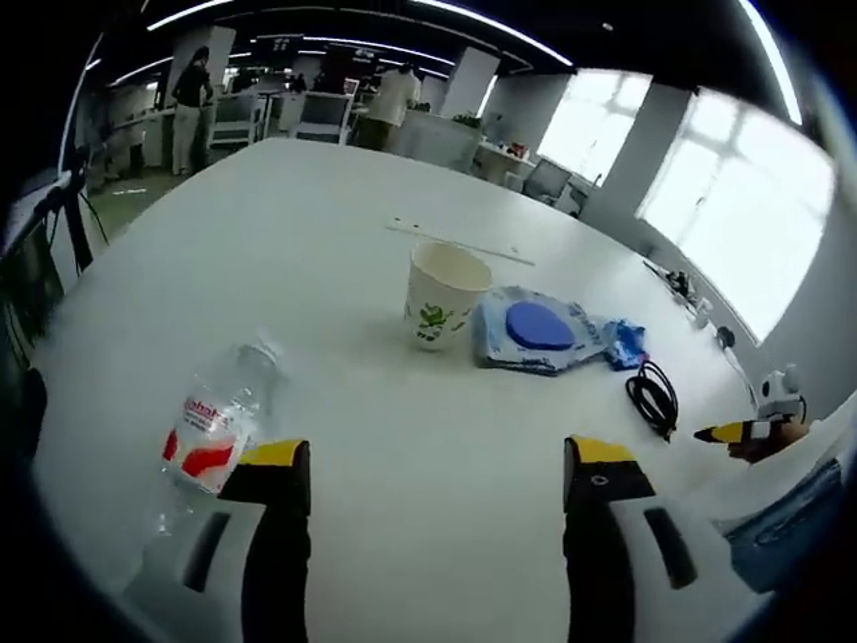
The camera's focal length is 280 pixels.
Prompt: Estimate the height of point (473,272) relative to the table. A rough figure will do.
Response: 3 inches

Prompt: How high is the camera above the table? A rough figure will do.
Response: 8 inches

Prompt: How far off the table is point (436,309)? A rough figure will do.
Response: 2 inches

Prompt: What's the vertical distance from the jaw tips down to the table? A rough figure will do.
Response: 3 inches

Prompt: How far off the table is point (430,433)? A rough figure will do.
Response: 0 inches

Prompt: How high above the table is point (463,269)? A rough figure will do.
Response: 3 inches

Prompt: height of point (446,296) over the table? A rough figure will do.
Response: 3 inches

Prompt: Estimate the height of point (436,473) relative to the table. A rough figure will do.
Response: 0 inches

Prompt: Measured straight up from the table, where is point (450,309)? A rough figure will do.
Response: 2 inches

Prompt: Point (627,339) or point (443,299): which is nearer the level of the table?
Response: Point (627,339)

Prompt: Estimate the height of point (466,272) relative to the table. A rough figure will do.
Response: 3 inches

